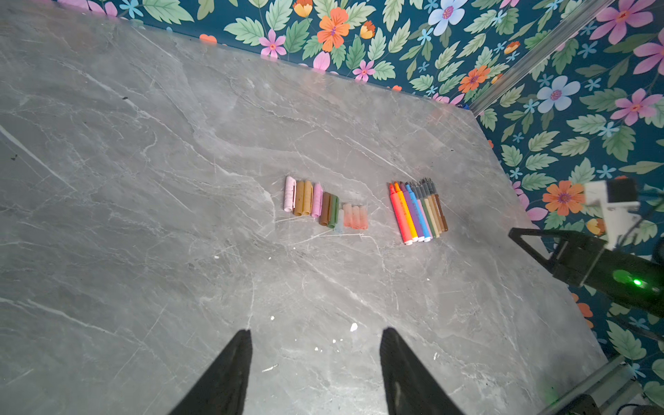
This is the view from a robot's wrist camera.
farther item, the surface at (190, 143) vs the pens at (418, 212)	the pens at (418, 212)
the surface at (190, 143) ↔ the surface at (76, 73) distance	0.18 metres
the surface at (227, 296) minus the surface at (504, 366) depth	-0.12 metres
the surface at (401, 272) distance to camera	0.41 metres
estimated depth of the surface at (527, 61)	0.69 metres
